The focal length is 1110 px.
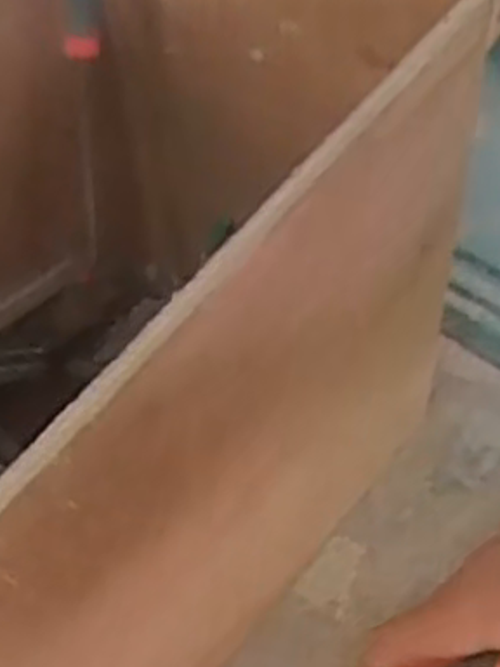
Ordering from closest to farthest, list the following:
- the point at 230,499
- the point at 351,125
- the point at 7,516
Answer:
the point at 7,516 → the point at 351,125 → the point at 230,499

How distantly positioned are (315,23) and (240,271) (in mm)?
185

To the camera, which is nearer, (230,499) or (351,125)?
(351,125)

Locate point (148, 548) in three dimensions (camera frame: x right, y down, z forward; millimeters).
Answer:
(-39, 81, 413)

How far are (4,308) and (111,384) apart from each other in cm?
23.2

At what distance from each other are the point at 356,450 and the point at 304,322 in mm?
206

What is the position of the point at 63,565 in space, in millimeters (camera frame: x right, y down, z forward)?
(-61, 76, 356)

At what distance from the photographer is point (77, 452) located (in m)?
0.327

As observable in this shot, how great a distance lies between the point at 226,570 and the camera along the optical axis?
0.515 metres

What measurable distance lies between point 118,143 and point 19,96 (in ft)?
0.309

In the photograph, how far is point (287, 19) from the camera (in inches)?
20.11

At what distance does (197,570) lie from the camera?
0.477 metres

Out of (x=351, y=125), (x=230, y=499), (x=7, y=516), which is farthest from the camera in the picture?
(x=230, y=499)

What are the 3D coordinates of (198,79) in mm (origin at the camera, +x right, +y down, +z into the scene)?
(-25, -124, 576)

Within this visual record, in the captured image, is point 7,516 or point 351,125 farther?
point 351,125

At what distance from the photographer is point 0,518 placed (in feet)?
1.017

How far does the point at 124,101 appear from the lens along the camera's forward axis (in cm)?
62.8

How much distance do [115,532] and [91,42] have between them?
0.250 metres

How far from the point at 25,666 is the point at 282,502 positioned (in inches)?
7.45

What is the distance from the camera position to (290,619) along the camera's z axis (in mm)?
600

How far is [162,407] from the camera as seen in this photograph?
0.361 metres

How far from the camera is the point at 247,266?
1.182 ft
